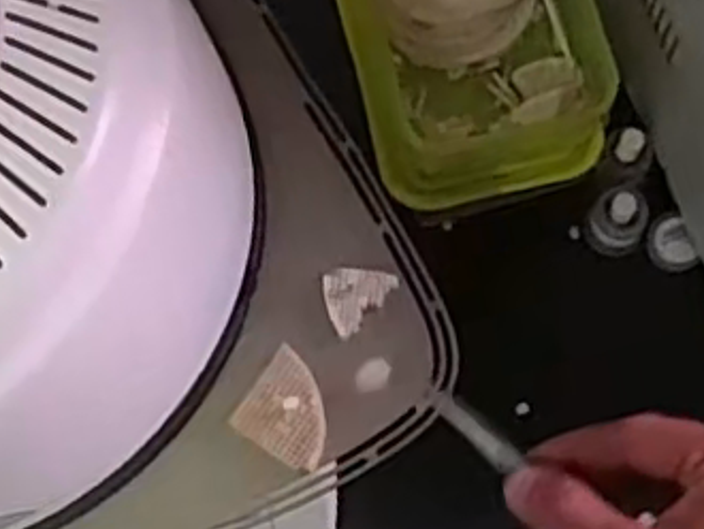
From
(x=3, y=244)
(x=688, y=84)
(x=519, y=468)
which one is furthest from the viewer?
(x=688, y=84)

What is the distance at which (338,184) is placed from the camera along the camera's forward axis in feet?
1.641

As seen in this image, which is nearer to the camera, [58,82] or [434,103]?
[58,82]

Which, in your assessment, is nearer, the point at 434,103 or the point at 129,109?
the point at 129,109

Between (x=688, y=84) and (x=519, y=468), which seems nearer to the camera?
(x=519, y=468)

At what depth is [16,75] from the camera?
0.348 metres

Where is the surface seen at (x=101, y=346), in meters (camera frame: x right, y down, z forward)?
(-0.091, 0.030, 0.446)

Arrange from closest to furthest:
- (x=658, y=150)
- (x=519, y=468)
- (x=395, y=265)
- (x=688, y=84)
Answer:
1. (x=519, y=468)
2. (x=395, y=265)
3. (x=688, y=84)
4. (x=658, y=150)

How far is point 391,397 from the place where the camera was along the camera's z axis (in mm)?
475

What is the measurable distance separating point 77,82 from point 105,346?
126 millimetres

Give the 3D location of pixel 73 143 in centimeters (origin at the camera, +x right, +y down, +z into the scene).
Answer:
(-8.0, -3.5, 34.8)

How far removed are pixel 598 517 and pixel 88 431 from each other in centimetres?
18.6

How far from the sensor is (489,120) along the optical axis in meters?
0.550

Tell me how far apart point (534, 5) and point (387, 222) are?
14.5cm

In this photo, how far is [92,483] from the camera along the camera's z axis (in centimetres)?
44.6

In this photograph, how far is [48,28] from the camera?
355 millimetres

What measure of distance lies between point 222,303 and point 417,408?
0.284 feet

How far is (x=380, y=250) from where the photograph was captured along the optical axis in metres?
0.492

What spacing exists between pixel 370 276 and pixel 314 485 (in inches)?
3.36

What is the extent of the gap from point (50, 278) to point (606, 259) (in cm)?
35.5

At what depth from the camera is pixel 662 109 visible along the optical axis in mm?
596

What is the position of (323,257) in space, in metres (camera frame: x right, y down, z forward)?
(-0.012, -0.003, 0.492)

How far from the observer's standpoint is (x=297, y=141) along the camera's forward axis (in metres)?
0.505
